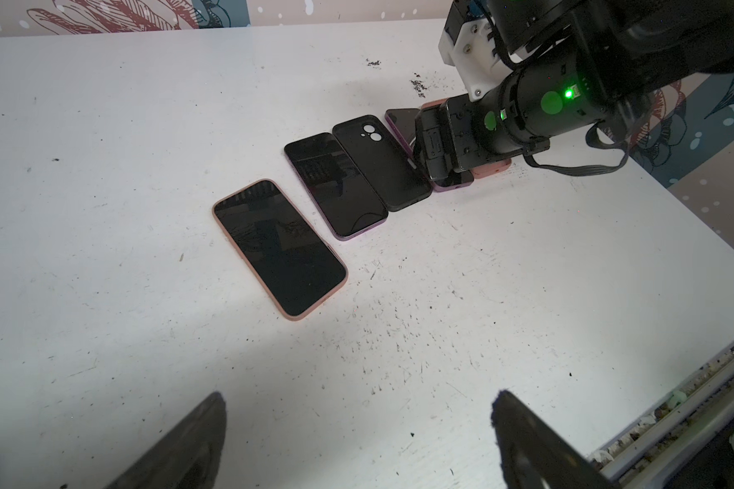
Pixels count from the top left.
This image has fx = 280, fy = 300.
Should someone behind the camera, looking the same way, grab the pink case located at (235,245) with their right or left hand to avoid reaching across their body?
left
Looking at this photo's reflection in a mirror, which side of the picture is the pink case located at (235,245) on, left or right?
right
